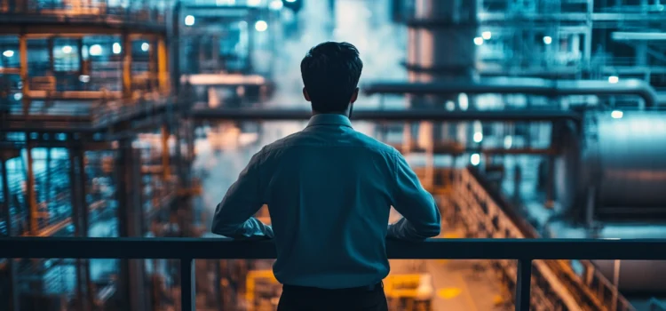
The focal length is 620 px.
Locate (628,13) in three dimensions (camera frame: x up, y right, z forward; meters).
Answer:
(3.09, 6.43, 13.49)

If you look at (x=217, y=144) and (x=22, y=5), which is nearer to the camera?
(x=22, y=5)

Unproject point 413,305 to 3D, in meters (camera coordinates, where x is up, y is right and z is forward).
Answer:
(-2.30, 1.24, 9.53)

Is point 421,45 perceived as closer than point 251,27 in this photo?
Yes

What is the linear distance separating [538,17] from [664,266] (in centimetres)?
1141

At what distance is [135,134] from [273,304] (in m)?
3.13

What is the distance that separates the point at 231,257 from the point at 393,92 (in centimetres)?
1047

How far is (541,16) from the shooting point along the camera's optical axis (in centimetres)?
1412

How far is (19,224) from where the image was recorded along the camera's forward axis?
702 cm

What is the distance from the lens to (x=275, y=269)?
147cm

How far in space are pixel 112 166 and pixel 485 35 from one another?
38.2 ft

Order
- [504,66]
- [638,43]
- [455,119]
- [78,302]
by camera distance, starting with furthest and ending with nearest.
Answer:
[504,66] > [638,43] > [455,119] > [78,302]

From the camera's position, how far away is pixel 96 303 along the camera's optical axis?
7680 mm

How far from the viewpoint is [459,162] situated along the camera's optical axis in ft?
49.8

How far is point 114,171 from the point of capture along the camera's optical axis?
28.7 feet

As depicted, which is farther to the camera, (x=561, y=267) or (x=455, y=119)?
(x=455, y=119)

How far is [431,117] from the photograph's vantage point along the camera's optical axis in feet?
37.1

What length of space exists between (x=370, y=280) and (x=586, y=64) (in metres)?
14.5

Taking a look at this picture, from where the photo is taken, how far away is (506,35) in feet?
55.7

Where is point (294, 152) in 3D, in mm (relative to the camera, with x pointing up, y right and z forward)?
(7, -86, 1386)

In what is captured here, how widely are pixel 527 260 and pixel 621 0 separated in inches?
547

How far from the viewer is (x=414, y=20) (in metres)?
12.8

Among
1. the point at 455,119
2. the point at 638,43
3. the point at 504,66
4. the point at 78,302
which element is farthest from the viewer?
the point at 504,66
